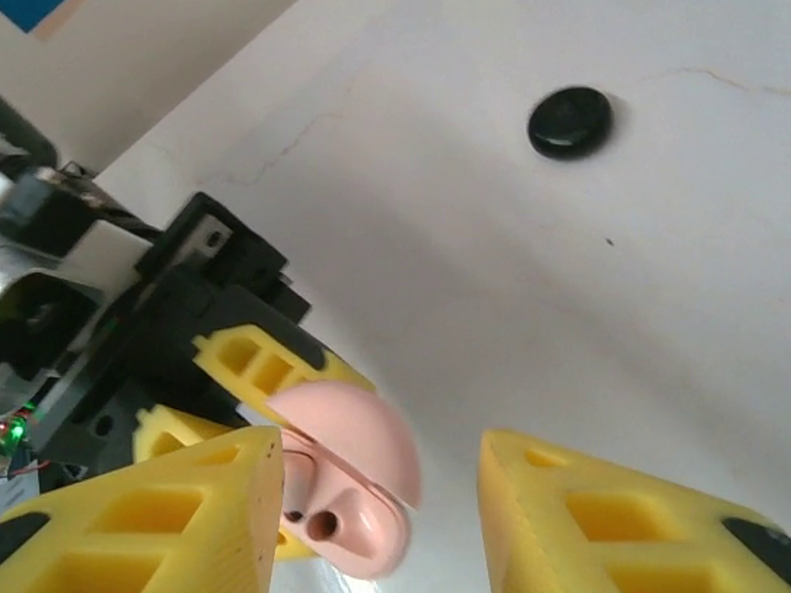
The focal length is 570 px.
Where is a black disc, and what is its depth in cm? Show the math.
Position in the image: (571, 121)
Endpoints: (529, 123), (611, 123)
Size in the image = 611 - 529 = 82 px
Physical size ≈ 4.6 cm
Depth = focal length * physical size / size in the image = 570 * 4.6 / 82 = 32.0 cm
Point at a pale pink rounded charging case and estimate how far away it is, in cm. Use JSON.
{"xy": [348, 445], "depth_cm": 13.2}
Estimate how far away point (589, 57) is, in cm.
37.2
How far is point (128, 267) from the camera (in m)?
0.184
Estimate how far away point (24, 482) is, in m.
0.412
